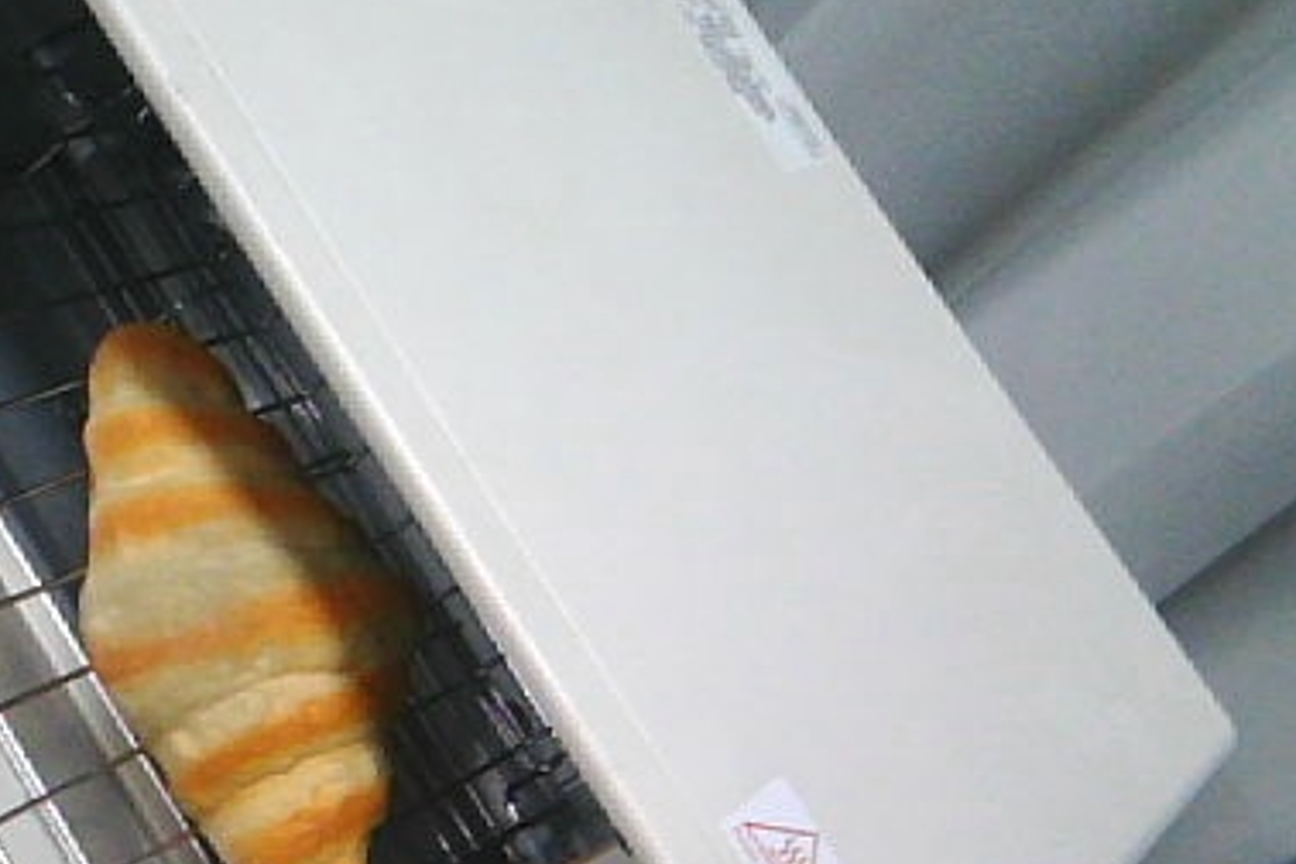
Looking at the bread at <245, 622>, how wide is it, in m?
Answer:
0.068 metres
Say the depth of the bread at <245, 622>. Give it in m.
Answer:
0.384 metres
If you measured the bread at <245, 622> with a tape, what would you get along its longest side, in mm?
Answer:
122 millimetres
